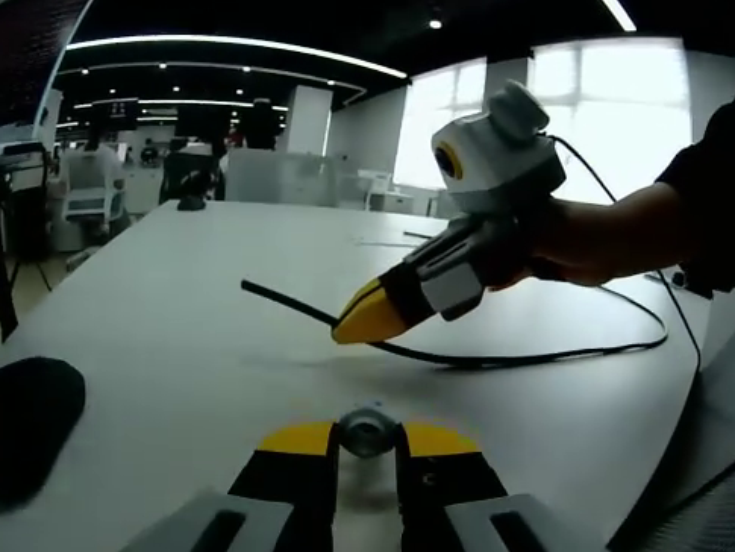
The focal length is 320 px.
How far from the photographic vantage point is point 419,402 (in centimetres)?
18.9

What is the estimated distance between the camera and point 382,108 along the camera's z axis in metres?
5.315

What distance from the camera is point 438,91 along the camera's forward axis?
13.165ft

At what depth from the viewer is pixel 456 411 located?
0.182 metres

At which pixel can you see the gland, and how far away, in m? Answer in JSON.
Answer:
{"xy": [364, 432], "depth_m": 0.113}

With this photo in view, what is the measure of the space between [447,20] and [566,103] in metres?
1.715

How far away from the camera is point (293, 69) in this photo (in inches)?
190.95

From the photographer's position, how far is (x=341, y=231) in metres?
0.731

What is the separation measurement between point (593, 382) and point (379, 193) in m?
3.786

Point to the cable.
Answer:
(287, 301)

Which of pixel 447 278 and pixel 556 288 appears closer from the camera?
pixel 447 278

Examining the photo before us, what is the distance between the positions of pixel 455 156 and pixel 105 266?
409 mm

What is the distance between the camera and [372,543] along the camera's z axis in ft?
0.304

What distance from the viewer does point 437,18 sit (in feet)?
8.457

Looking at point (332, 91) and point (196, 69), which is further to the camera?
point (332, 91)

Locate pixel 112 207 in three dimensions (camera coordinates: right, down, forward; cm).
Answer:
(-222.9, -61.0, 210.5)

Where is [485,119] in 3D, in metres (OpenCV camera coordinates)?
(0.070, -0.093, 0.164)

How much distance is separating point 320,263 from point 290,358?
256mm

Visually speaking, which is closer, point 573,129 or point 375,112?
point 573,129
